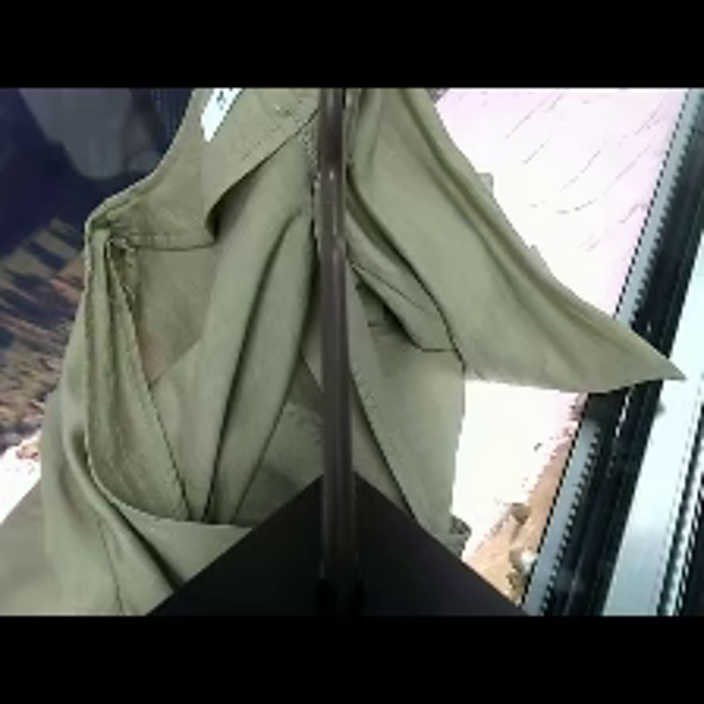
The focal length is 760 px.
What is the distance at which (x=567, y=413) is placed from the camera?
0.477 meters

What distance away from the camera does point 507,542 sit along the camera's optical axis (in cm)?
42.4

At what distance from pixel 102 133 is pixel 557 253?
1.135ft

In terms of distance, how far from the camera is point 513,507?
43.6 centimetres

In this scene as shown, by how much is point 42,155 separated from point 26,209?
2.13 inches

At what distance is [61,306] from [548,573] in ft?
1.074

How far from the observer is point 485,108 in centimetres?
63.2

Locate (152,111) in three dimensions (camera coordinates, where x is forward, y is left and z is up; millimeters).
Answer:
(573, 134, 193)

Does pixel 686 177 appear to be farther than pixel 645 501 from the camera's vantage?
Yes

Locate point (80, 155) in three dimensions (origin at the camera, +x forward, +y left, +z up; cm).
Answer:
(53.9, 17.8, 15.0)

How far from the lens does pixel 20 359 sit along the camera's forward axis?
440 millimetres

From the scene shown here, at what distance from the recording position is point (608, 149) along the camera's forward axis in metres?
0.625

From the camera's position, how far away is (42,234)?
493 mm

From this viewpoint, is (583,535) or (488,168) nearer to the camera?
(583,535)

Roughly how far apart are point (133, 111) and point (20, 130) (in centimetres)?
8.3

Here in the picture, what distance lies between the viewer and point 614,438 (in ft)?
1.546

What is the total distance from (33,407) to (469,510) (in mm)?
255

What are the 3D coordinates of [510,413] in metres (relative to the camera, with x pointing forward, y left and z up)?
(0.470, -0.113, -0.030)

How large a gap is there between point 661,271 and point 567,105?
0.185m

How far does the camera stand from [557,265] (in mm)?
547
